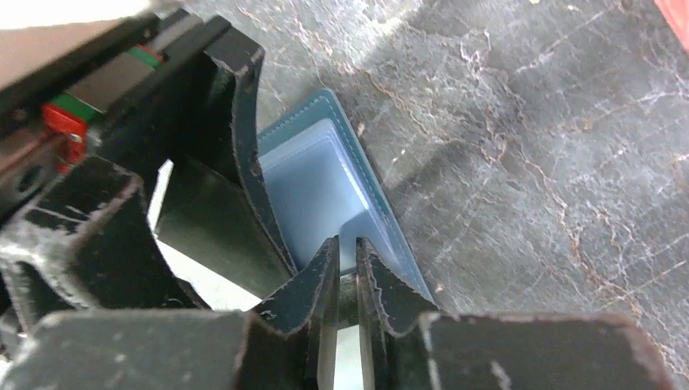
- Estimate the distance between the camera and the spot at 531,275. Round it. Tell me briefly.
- About 14 cm.
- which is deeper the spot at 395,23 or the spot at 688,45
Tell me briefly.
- The spot at 395,23 is deeper.
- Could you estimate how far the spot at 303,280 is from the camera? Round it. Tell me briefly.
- The depth is 10 cm.
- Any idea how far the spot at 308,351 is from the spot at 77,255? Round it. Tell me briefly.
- Best guess: 4 cm.
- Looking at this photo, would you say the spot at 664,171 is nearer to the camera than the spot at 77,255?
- No.
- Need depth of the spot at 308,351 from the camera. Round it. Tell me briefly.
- Depth: 6 cm.
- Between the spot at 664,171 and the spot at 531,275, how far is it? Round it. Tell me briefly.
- 5 cm or so.
